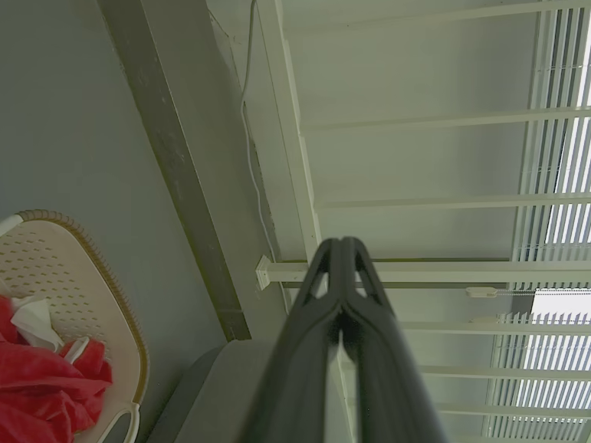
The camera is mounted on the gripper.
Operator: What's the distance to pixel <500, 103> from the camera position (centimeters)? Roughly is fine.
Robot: around 90 centimeters
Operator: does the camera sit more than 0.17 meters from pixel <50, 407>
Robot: yes
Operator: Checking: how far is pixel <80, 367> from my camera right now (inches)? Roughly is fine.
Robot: around 18 inches
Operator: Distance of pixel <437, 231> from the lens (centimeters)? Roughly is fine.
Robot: around 112 centimeters
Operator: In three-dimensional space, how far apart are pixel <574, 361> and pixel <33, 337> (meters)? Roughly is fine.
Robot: around 1.32 meters
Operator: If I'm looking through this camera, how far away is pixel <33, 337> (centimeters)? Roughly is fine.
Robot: around 44 centimeters
